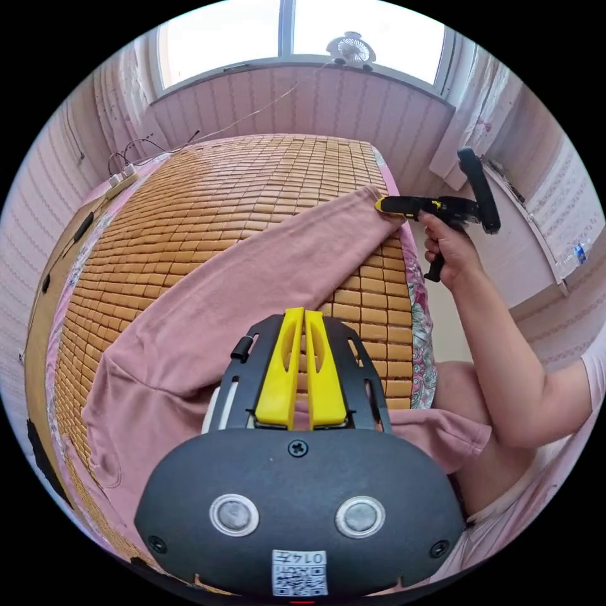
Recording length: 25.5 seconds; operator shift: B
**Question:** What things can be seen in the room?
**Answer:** Pink garment, tiled mat on a bed, small fan, window, curtains, power strip

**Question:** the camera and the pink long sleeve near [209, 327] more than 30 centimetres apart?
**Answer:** No

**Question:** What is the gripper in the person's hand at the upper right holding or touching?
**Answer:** The end of a pink sleeve

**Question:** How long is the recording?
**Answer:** 25.5 seconds

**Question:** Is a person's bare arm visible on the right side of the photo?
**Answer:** Yes, a bare arm is visible on the right.

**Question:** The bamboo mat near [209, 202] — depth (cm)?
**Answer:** 33.8 centimetres

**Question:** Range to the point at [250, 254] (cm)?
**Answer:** 23.9 centimetres

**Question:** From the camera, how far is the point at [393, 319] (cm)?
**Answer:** 25.6 centimetres

